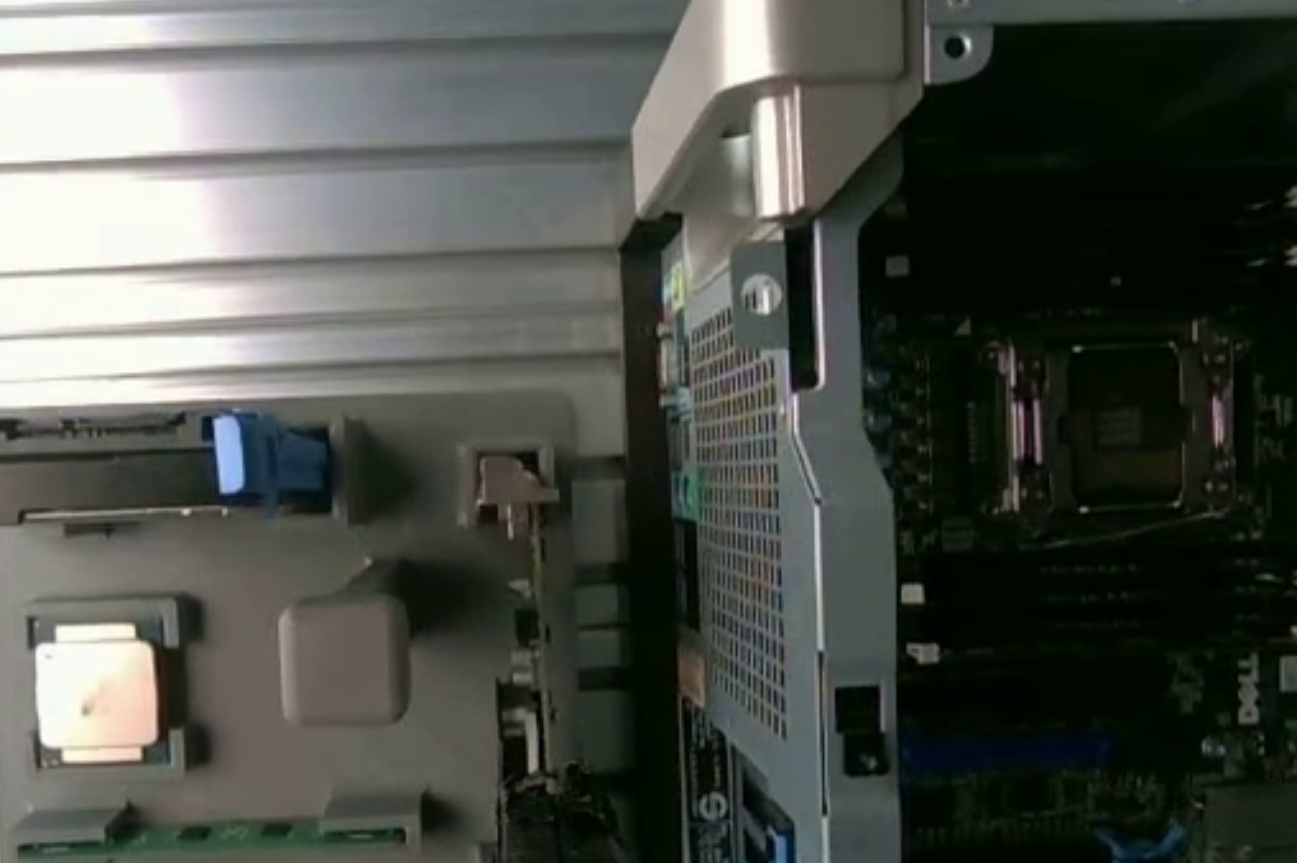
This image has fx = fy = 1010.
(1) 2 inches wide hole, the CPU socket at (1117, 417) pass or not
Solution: No
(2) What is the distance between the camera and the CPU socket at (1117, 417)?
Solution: Roughly 14.3 inches from the viewpoint.
